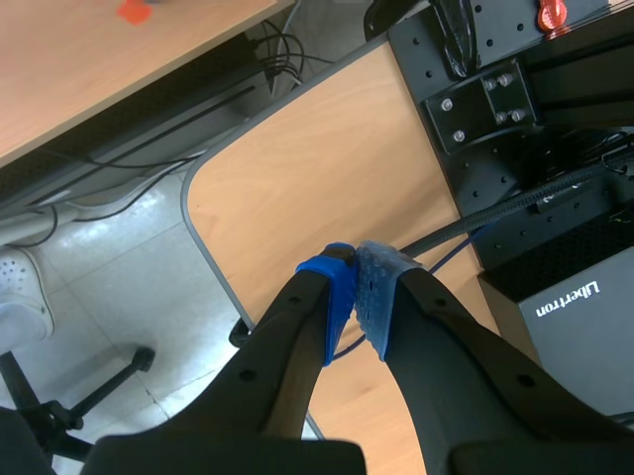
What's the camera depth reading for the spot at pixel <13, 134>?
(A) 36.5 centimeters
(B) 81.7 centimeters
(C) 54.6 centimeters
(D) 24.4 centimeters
(A) 36.5 centimeters
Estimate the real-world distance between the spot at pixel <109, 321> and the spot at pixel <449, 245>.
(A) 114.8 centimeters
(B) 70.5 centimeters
(A) 114.8 centimeters
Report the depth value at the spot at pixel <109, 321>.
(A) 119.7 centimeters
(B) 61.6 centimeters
(A) 119.7 centimeters
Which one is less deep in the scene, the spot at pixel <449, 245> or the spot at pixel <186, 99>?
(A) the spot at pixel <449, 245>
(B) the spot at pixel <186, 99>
(A) the spot at pixel <449, 245>
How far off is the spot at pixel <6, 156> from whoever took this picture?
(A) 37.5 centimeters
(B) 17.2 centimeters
(A) 37.5 centimeters
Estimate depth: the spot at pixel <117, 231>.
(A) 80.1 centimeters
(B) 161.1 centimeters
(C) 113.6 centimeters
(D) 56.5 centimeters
(C) 113.6 centimeters
